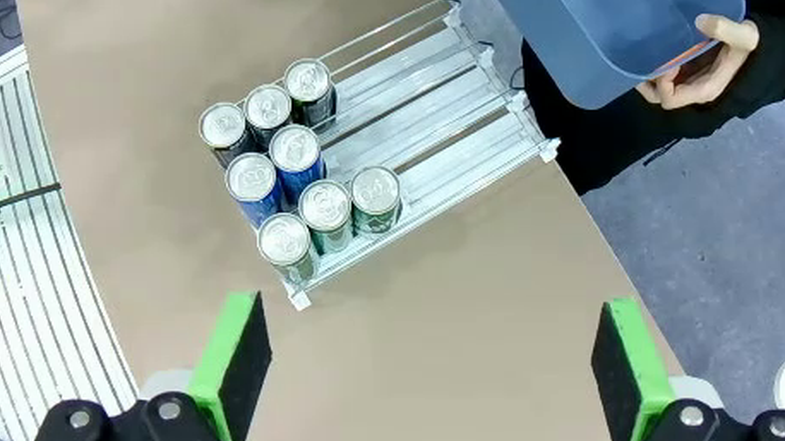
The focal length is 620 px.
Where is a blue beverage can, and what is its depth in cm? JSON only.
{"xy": [252, 174], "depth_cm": 60.4}
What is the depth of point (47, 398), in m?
0.738
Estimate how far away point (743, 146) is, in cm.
185.8
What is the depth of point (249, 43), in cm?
81.6
